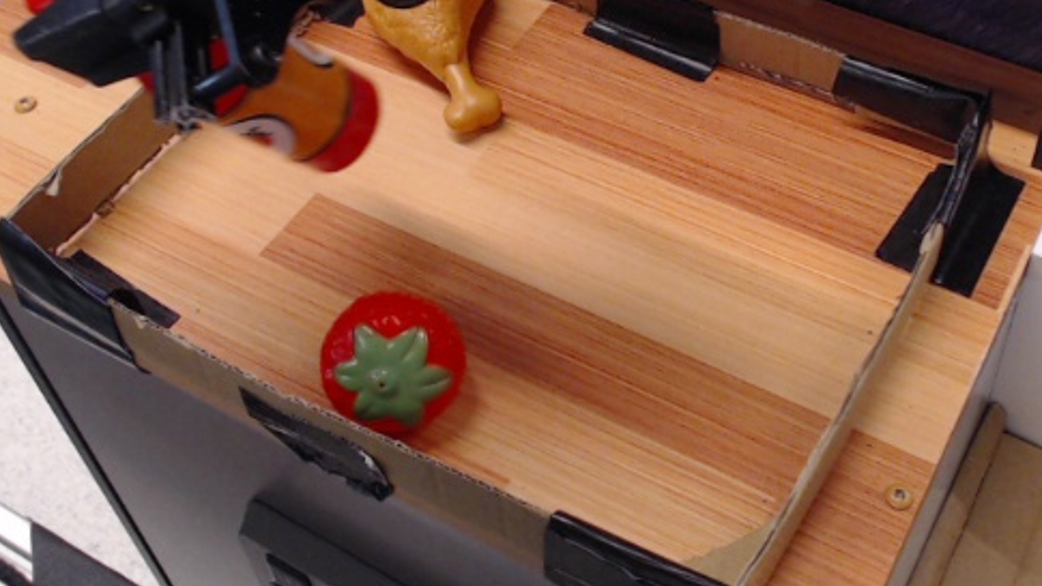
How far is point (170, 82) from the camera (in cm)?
30.0
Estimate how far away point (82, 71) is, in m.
0.33
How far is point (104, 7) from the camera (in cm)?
30.5
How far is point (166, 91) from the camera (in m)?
0.30
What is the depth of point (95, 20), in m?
0.31
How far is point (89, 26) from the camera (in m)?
0.31
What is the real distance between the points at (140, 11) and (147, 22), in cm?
0.5
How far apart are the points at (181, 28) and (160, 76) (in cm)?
1.2
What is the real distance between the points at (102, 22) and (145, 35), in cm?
1.0
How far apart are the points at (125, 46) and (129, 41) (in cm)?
0.2
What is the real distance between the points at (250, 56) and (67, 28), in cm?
5.3
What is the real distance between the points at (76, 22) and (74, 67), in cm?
2.6
